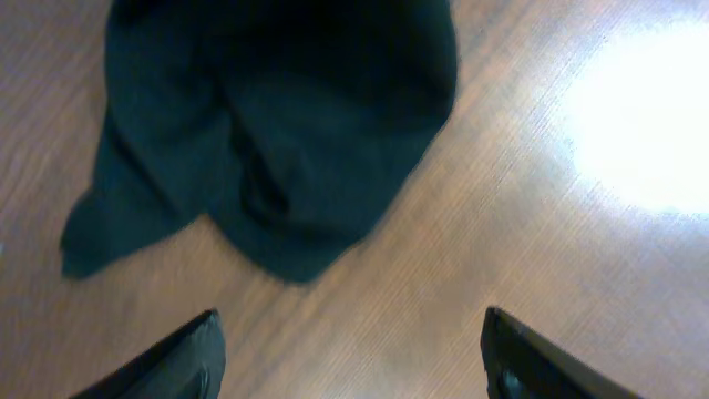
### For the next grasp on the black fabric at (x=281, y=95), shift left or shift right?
left

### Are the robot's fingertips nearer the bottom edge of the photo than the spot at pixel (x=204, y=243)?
yes

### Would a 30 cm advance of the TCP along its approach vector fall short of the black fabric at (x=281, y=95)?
no

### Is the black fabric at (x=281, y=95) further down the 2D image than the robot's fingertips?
no

